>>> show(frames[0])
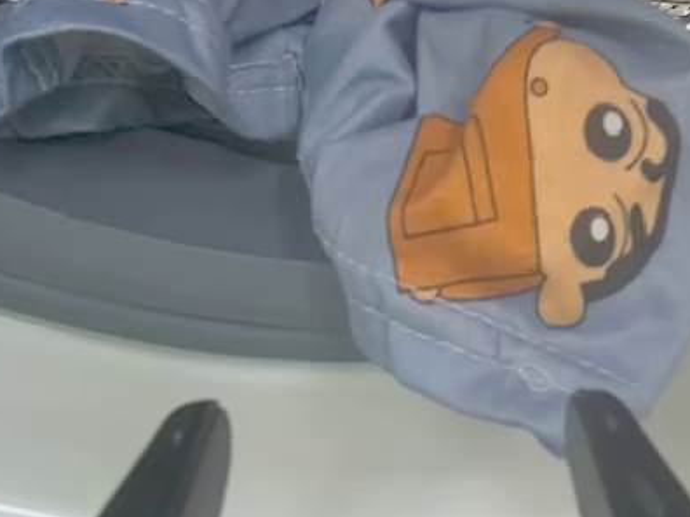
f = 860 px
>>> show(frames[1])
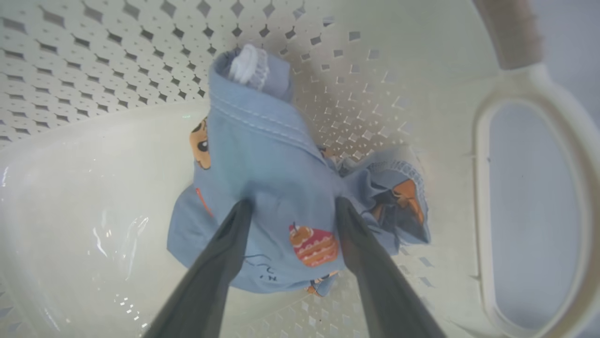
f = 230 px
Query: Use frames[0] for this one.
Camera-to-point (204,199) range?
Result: roughly 18 centimeters
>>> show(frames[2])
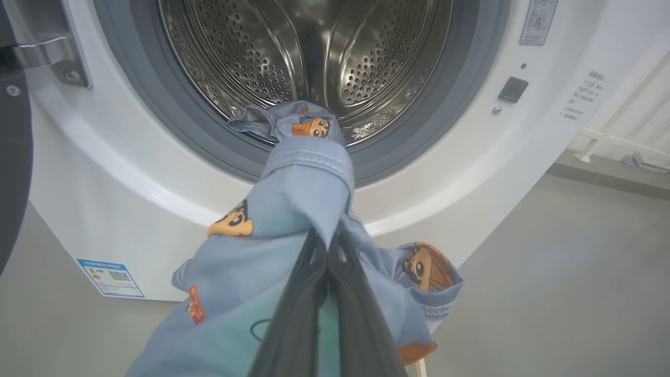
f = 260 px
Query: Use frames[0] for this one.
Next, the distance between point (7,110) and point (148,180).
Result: roughly 3 centimeters
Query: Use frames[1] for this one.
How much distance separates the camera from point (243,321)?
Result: roughly 22 centimeters
